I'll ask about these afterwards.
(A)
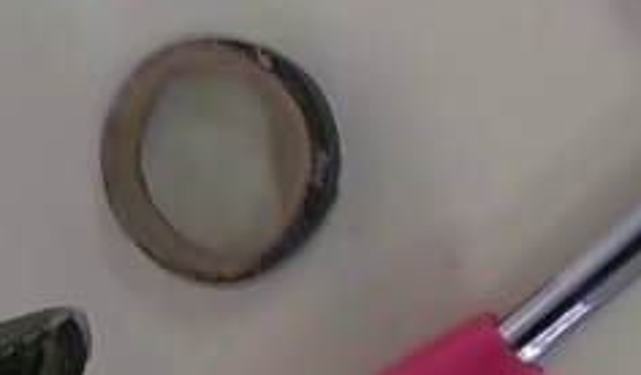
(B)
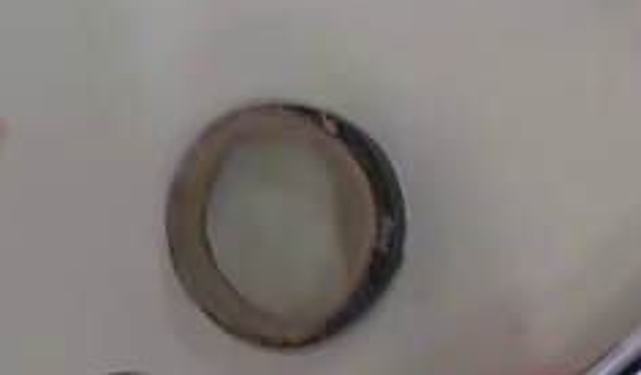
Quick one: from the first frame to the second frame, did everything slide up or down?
Down.
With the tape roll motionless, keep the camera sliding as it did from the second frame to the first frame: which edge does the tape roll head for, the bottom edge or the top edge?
The top edge.
